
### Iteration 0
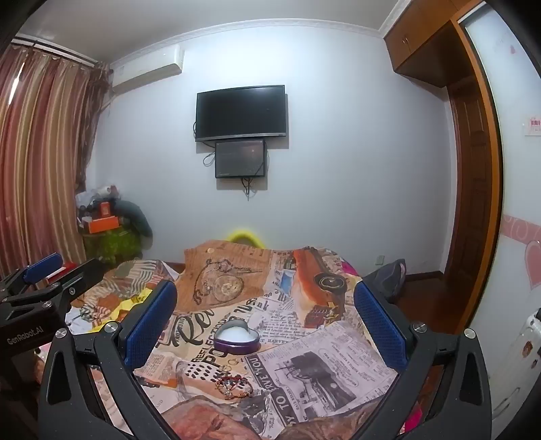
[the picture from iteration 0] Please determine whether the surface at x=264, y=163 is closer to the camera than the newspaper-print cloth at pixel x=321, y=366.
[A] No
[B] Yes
[A]
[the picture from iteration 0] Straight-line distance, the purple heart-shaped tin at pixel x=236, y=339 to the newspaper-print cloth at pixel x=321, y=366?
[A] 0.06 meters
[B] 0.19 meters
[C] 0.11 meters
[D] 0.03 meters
[B]

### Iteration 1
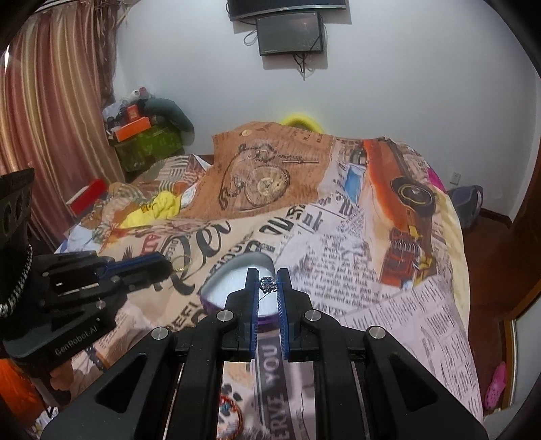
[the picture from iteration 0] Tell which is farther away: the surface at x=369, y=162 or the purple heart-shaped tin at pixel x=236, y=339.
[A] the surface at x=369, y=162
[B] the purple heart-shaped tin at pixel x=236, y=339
[A]

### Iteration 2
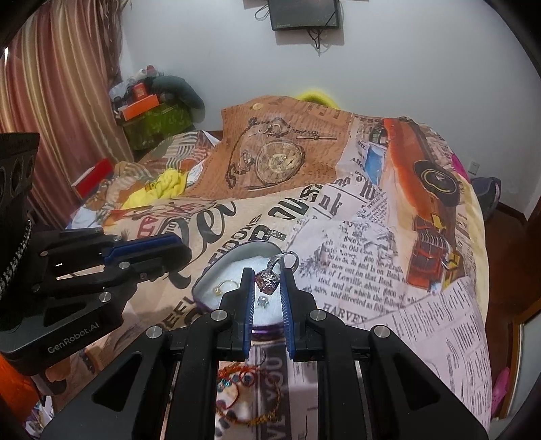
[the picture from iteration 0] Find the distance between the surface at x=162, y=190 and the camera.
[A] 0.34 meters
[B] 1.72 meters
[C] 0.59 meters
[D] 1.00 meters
[B]
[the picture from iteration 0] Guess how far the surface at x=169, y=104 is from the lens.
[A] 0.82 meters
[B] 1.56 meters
[B]
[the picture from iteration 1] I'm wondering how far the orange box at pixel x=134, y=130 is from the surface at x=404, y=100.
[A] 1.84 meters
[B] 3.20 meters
[A]
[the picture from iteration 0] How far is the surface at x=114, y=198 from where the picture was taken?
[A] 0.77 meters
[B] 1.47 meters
[B]
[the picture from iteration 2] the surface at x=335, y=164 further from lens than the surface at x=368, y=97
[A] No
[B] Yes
[A]
